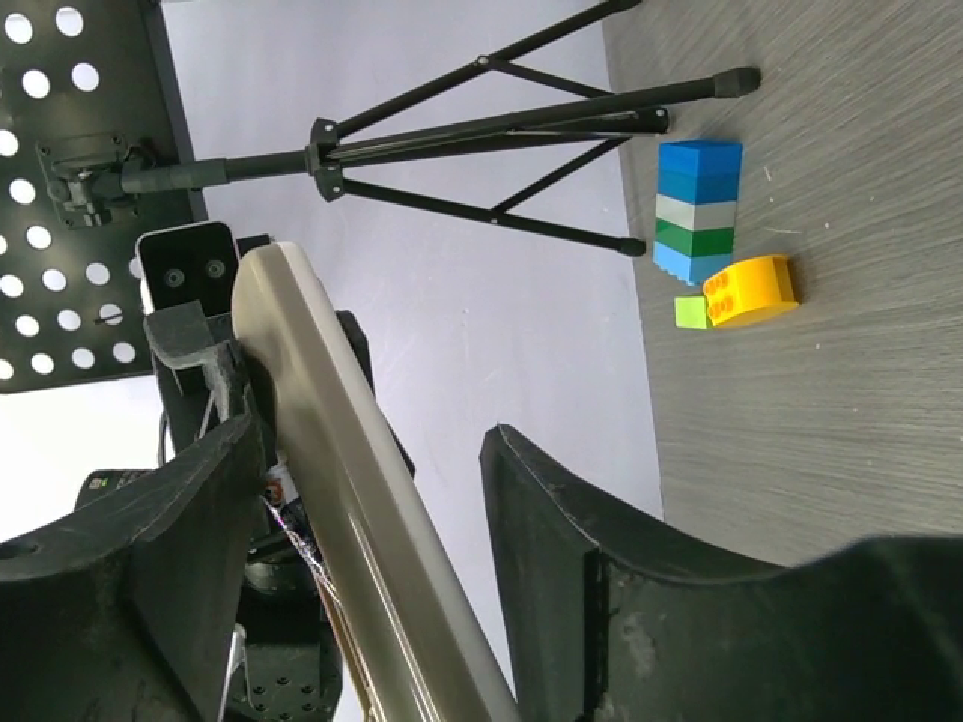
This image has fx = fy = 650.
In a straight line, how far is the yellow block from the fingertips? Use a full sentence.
The distance separating the yellow block from the fingertips is 351 mm.
